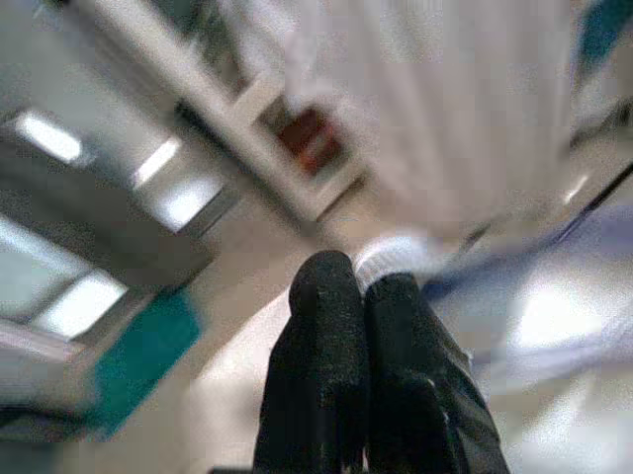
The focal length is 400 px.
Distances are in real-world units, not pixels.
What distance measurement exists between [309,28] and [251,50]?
9.5 cm

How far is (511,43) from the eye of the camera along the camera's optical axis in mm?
478

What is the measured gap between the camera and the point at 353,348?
6.4 centimetres

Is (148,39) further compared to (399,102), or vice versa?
(148,39)

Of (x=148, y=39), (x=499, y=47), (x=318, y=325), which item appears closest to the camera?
(x=318, y=325)

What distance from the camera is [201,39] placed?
944mm

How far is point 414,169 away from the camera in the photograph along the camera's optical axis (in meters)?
0.687

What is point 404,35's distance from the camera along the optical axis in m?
0.490

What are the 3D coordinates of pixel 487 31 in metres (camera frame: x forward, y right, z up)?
(0.470, 0.198, 0.242)

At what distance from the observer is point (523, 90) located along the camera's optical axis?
1.740 ft

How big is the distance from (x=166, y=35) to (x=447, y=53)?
24.52 inches

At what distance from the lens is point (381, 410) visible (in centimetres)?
6.1

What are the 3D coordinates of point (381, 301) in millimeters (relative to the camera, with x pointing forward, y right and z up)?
(72, 11, -12)

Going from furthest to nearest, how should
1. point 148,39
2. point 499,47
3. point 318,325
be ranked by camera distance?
point 148,39
point 499,47
point 318,325

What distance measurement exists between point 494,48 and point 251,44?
315mm

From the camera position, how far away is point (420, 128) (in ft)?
2.006

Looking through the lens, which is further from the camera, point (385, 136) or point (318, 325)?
point (385, 136)

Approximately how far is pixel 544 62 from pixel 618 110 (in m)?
0.476

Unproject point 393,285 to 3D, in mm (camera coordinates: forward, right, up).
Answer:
(79, 14, -10)

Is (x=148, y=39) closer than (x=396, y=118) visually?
No

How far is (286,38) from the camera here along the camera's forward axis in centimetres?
53.1

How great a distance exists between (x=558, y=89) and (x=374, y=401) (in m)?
0.594

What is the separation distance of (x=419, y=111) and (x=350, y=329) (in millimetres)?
571
